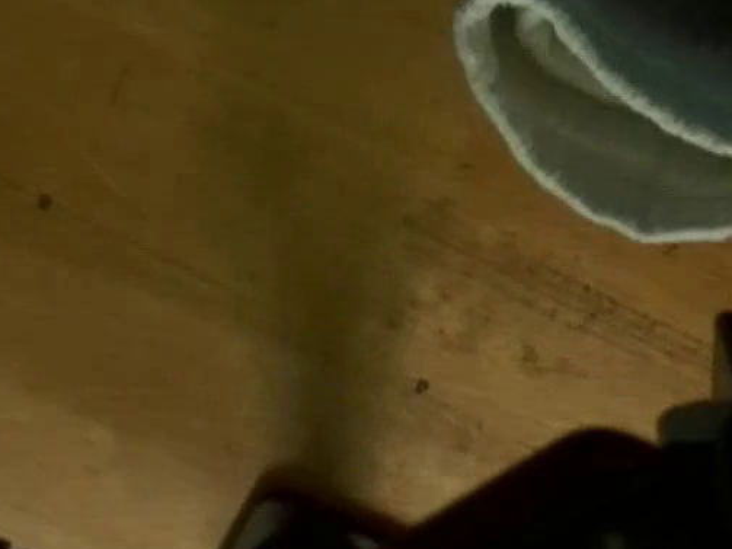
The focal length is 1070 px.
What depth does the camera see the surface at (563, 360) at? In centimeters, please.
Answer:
Depth: 40.8 centimeters.
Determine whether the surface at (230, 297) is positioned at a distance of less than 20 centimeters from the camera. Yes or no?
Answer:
no
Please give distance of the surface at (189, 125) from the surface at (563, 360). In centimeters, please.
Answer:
Best guess: 16.2 centimeters.
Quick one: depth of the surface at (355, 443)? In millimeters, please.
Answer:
The surface at (355, 443) sits about 439 millimeters away.
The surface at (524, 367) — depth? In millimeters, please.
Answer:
412 millimeters from the camera.
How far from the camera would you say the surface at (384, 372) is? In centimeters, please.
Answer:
The surface at (384, 372) sits about 42.4 centimeters away.
